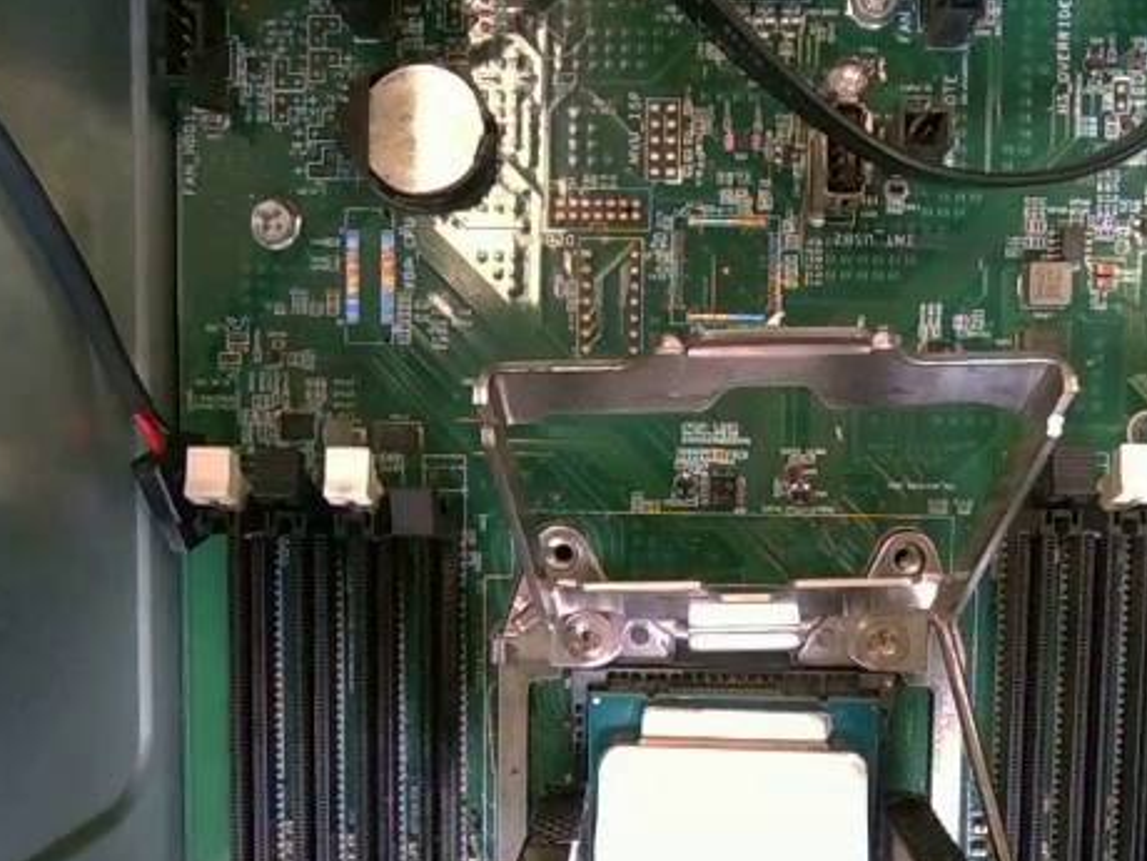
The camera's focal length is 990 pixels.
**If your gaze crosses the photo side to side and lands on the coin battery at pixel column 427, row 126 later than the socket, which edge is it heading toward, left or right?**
left

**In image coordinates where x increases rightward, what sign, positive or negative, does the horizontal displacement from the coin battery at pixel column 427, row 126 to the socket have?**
positive

